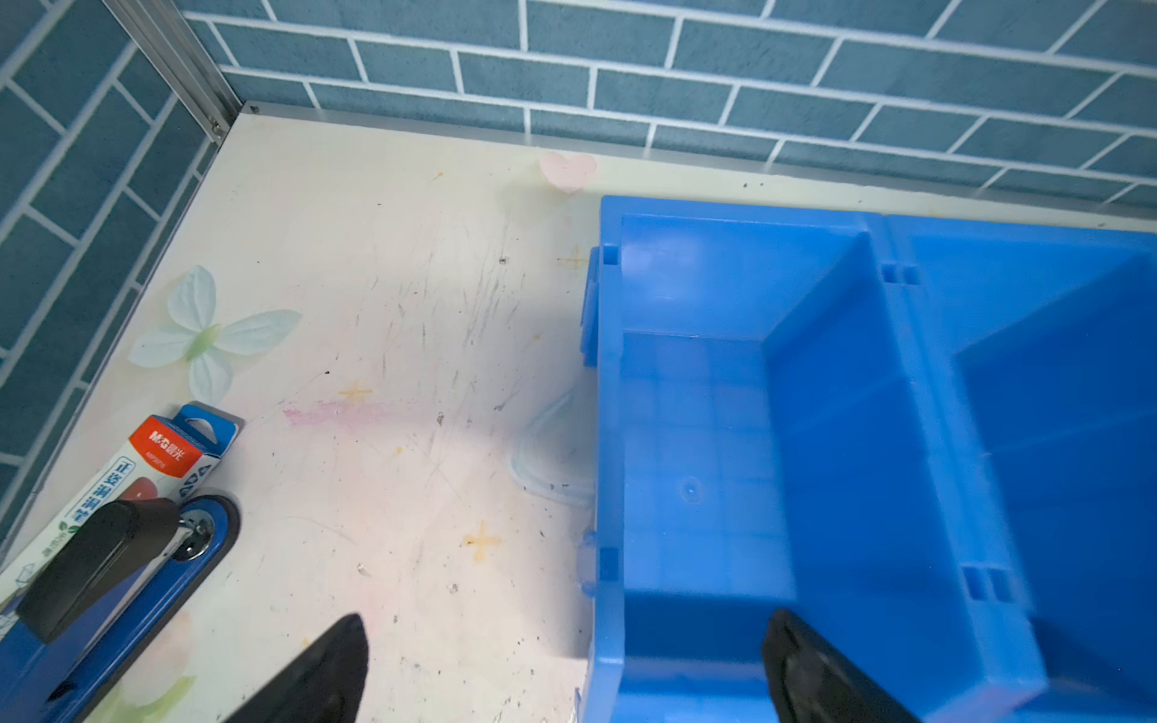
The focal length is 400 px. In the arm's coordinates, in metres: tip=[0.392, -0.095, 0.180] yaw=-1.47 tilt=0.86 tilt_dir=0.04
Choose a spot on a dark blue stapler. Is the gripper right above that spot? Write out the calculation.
Dark blue stapler: pixel (105, 563)
Spot straight below the gripper: (545, 585)
Error right in the picture ≈ -0.218 m
Error up in the picture ≈ 0.011 m
Picture right, in the arm's axes = (cos(yaw), sin(yaw)) = (cos(-1.47), sin(-1.47)) = (0.101, -0.995)
Picture up, in the arm's axes = (-sin(yaw), cos(yaw)) = (0.995, 0.101)
Move = error right · picture right + error up · picture up = -0.218 · (0.101, -0.995) + 0.011 · (0.995, 0.101) = (-0.011, 0.218) m
Target = tip + move = (0.392, -0.095) + (-0.011, 0.218) = (0.381, 0.123) m
Distance to move = √((-0.011)² + 0.218²) = 0.218 m
Lined up (within 0.02 m)? 0.218 ≥ 0.02, so no
